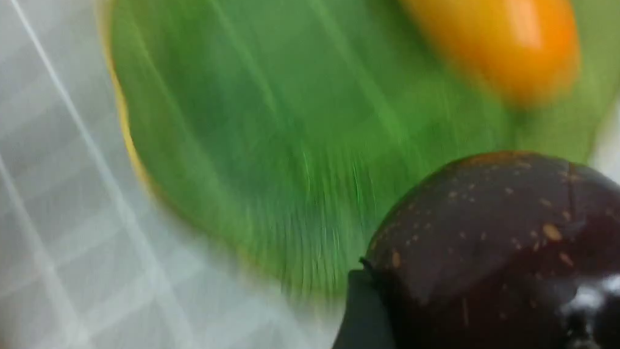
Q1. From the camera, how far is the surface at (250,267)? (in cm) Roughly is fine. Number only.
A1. 28

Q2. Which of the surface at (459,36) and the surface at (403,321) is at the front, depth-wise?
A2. surface at (403,321)

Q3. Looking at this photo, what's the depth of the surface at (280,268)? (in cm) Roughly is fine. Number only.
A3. 27

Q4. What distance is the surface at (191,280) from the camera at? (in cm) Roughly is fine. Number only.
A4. 28

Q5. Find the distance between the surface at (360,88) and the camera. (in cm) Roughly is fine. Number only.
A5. 30

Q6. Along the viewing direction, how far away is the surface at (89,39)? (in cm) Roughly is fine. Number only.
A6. 30

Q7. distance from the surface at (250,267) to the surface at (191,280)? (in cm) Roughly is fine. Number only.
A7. 3

